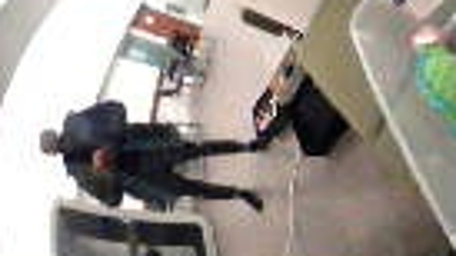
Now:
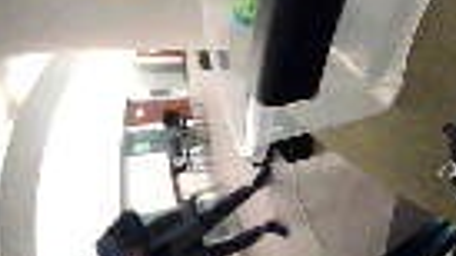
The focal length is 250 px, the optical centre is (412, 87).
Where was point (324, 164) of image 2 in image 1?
[338, 168]
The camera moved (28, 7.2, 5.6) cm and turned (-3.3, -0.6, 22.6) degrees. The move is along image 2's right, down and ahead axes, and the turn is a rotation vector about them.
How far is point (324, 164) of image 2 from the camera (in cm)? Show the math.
In image 1: (338, 168)
Lens distortion: too large to triangulate
Depth: about 130.9 cm
